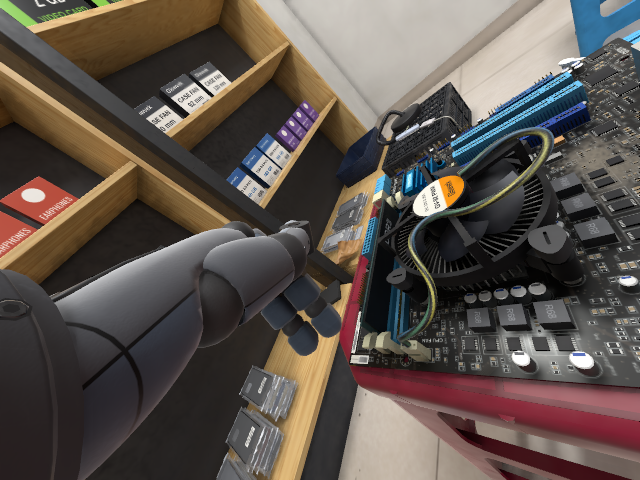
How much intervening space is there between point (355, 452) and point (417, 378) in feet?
2.108

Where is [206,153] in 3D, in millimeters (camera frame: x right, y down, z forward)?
(-478, -364, 966)

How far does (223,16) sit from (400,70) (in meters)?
1.223

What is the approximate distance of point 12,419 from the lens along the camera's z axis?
2.7cm

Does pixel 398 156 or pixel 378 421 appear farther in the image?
pixel 398 156

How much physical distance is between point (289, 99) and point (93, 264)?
1238 mm

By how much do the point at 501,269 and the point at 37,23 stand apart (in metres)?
1.158

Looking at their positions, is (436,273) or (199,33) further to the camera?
(199,33)

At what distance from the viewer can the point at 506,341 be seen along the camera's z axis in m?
0.116

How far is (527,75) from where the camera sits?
966 mm

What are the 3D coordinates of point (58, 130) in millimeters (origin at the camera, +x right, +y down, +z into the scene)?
(-701, -294, 615)

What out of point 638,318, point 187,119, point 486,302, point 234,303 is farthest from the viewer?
point 187,119

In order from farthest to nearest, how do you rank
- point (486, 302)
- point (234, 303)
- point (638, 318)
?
point (486, 302)
point (638, 318)
point (234, 303)

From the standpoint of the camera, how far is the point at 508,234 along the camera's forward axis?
11.8 centimetres

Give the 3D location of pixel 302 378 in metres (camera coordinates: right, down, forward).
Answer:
(-0.052, 0.414, 0.686)

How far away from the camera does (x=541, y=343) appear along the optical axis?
105mm

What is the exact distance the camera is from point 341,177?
51.77 inches

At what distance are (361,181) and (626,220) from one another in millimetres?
1212

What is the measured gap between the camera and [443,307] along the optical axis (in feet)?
0.499

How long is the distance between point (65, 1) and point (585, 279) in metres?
1.266

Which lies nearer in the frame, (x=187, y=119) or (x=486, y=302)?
(x=486, y=302)

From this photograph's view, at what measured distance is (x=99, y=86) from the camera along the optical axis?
0.556 metres

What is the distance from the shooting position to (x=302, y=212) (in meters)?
1.195
